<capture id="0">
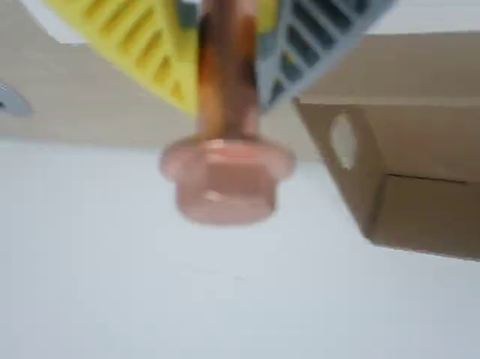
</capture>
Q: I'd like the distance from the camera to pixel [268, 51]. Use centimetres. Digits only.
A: 11.0
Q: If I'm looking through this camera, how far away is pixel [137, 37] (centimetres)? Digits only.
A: 10.5
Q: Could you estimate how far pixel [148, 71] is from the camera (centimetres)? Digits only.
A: 11.3
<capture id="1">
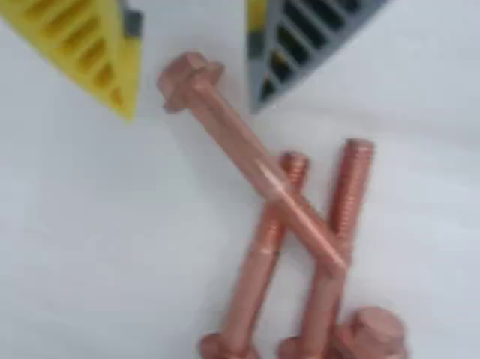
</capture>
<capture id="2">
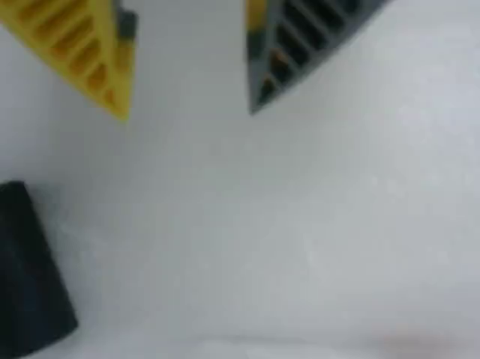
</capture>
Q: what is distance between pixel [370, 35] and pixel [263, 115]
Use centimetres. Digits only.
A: 7.7
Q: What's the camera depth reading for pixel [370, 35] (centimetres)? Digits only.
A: 19.2
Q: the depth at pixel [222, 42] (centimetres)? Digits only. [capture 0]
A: 11.1
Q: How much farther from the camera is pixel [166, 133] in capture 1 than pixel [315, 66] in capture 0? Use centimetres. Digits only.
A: 7.0
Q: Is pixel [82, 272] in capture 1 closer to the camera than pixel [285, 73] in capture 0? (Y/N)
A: N
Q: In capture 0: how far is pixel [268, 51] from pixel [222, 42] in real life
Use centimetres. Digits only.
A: 1.5
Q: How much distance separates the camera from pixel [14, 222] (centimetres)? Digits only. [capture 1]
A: 17.7
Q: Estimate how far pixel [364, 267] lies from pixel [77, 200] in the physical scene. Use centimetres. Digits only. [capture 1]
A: 14.9
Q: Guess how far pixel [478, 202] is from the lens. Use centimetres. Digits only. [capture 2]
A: 16.2
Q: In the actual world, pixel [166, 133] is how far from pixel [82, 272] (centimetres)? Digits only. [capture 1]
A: 8.3
